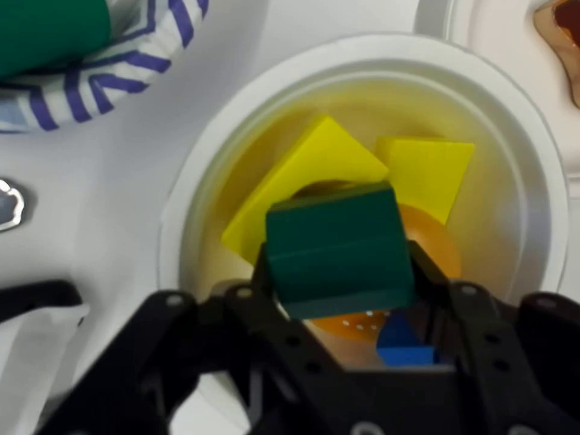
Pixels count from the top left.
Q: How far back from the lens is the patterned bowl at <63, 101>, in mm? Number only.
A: 148
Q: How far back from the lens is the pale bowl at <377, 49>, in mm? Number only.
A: 140
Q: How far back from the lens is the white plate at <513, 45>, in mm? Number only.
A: 214
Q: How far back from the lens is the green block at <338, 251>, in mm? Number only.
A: 139
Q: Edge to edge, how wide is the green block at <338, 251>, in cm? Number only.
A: 4.4
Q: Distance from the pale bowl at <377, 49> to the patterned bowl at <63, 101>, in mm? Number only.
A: 104
